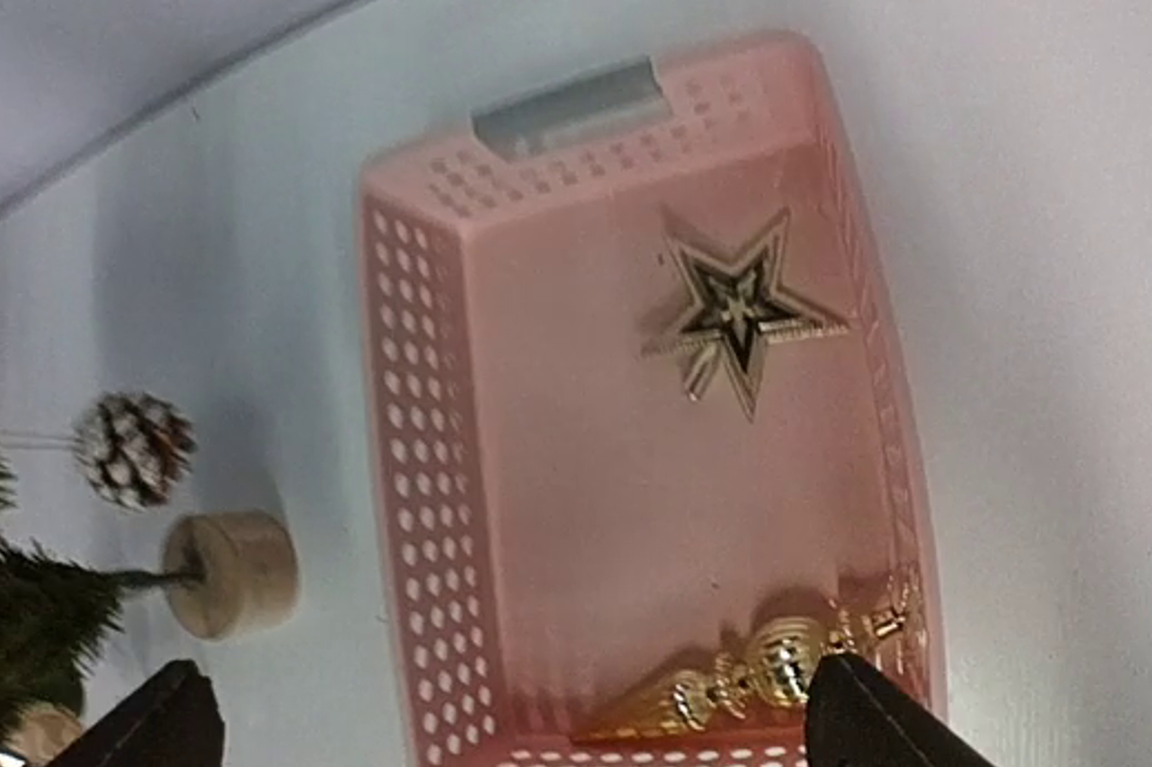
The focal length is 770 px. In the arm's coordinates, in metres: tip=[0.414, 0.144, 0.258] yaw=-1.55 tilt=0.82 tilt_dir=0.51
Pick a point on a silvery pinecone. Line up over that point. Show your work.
Silvery pinecone: pixel (136, 443)
Going straight down, the gripper lands at: (771, 561)
Error right in the picture ≈ -0.169 m
Error up in the picture ≈ 0.047 m
Picture right, in the arm's axes = (cos(yaw), sin(yaw)) = (cos(-1.55), sin(-1.55)) = (0.021, -1.000)
Picture up, in the arm's axes = (-sin(yaw), cos(yaw)) = (1.000, 0.021)
Move = error right × picture right + error up × picture up = -0.169 × (0.021, -1.000) + 0.047 × (1.000, 0.021) = (0.043, 0.170) m
New position = tip + move = (0.414, 0.144) + (0.043, 0.170) = (0.457, 0.314) m
Length of the move = √(0.043² + 0.170²) = 0.175 m
Lined up to begin with (within 0.02 m)? 0.175 ≥ 0.02, so no
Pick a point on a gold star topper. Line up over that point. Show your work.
Gold star topper: pixel (743, 310)
Going straight down, the gripper lands at: (771, 561)
Error right in the picture ≈ -0.006 m
Error up in the picture ≈ 0.113 m
Picture right, in the arm's axes = (cos(yaw), sin(yaw)) = (cos(-1.55), sin(-1.55)) = (0.021, -1.000)
Picture up, in the arm's axes = (-sin(yaw), cos(yaw)) = (1.000, 0.021)
Move = error right × picture right + error up × picture up = -0.006 × (0.021, -1.000) + 0.113 × (1.000, 0.021) = (0.113, 0.008) m
New position = tip + move = (0.414, 0.144) + (0.113, 0.008) = (0.527, 0.152) m
Length of the move = √(0.113² + 0.008²) = 0.113 m
Lined up to begin with (within 0.02 m)? 0.113 ≥ 0.02, so no
